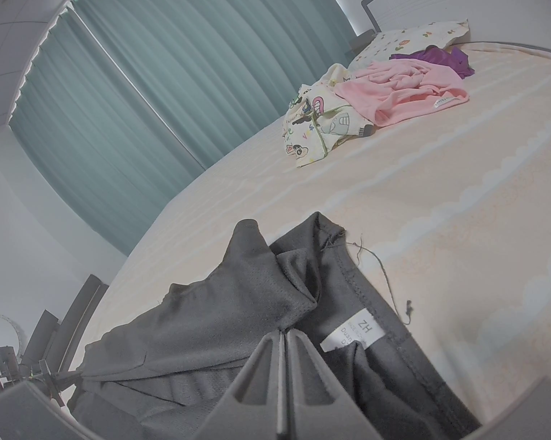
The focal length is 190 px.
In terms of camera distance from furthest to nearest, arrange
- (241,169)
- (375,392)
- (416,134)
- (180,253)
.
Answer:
(241,169), (180,253), (416,134), (375,392)

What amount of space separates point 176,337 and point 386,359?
14.6cm

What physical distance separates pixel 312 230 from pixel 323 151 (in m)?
0.179

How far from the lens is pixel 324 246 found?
0.423ft

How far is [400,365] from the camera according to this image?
55mm

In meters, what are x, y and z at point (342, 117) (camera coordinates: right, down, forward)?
(0.097, -0.153, 0.251)

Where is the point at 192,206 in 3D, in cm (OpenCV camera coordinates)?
(-26.6, -4.5, 57.2)

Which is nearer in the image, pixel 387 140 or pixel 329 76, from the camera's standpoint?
pixel 387 140

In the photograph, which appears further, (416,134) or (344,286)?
(416,134)

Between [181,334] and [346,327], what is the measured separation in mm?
122

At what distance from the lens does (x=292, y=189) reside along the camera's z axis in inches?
9.75

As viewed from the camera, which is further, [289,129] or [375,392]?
[289,129]

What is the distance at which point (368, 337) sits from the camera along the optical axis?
7.1cm

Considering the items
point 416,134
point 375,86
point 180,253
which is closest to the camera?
point 416,134

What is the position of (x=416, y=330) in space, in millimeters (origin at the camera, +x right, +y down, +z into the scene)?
(67, 51, 66)

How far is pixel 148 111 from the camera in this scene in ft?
4.242

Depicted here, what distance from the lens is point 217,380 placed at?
9.6cm

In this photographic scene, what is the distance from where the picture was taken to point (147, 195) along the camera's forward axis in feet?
5.612

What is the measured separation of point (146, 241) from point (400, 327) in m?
0.929

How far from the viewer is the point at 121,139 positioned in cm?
137.4

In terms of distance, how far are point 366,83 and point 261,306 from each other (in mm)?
350

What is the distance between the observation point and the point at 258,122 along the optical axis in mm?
1454

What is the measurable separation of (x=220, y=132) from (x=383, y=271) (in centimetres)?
164.7
